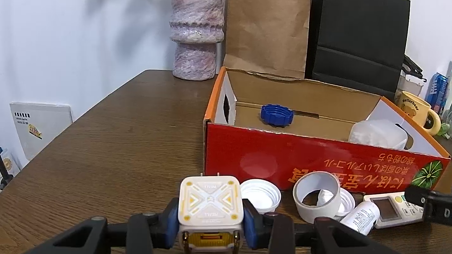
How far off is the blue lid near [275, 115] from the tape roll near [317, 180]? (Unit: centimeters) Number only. 16.5
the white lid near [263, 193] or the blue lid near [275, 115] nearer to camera white lid
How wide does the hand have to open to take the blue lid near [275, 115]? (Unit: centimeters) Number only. 5.2
